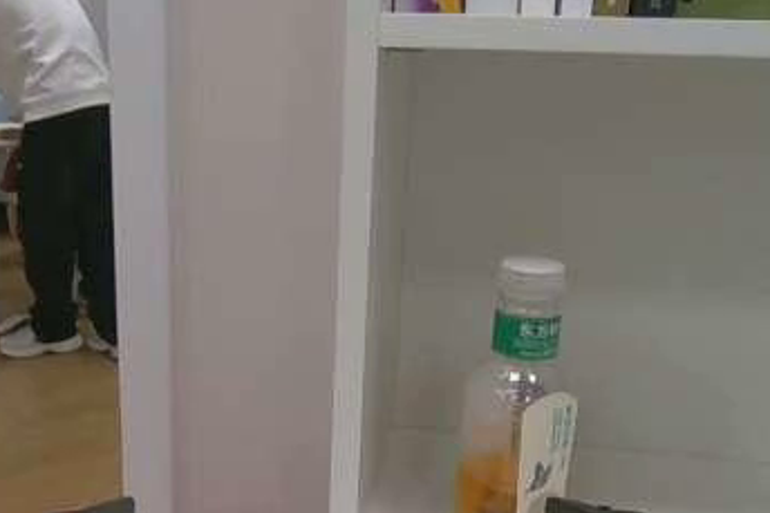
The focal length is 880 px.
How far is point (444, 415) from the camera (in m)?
0.785
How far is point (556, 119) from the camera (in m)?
0.697
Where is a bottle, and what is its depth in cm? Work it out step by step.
Pixel: (520, 417)
Edges: (465, 413), (574, 423)
Size in the image = sqrt((574 - 465)**2 + (423 - 413)**2) = 109 px
Actual size ~ 6.7 cm
Distance = focal length * actual size / size in the image = 880 * 6.7 / 109 = 54.1 cm
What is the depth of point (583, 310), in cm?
73.5
